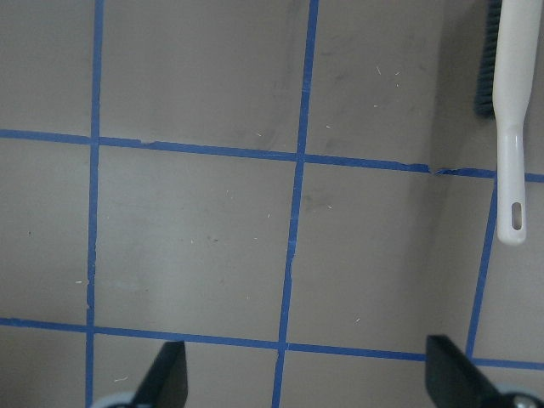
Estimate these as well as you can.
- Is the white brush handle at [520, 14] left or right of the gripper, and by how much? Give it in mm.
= 229 to the right
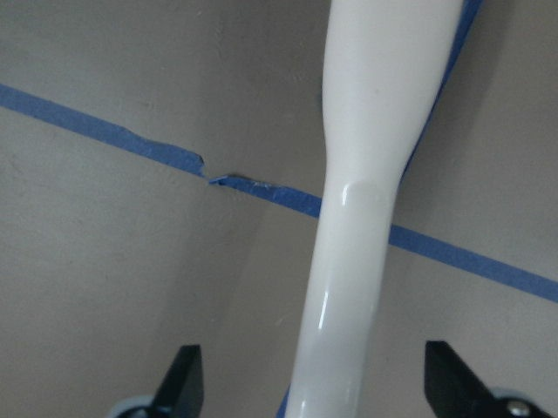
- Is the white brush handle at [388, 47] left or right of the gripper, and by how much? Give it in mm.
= 19 to the right
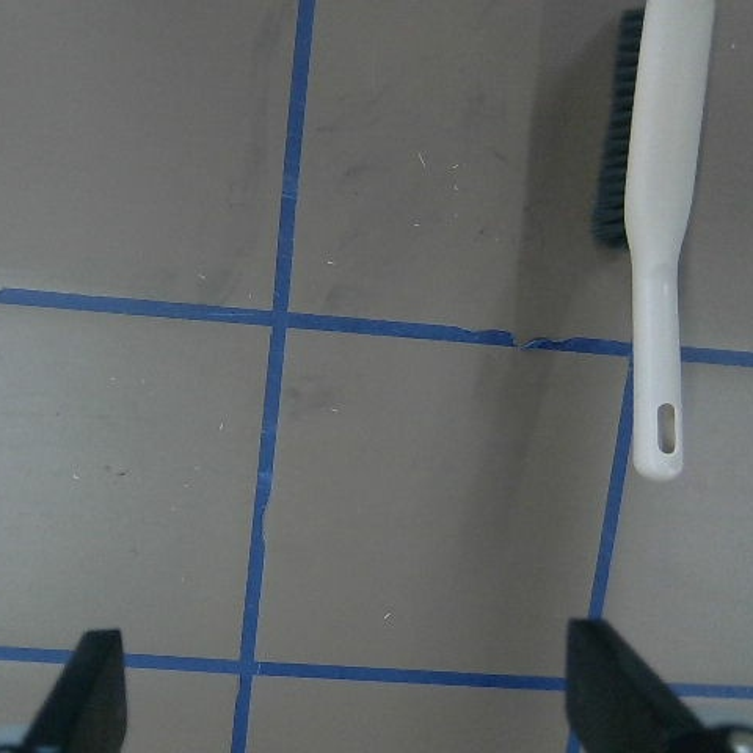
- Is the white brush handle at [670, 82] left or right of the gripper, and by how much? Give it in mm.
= 198 to the right
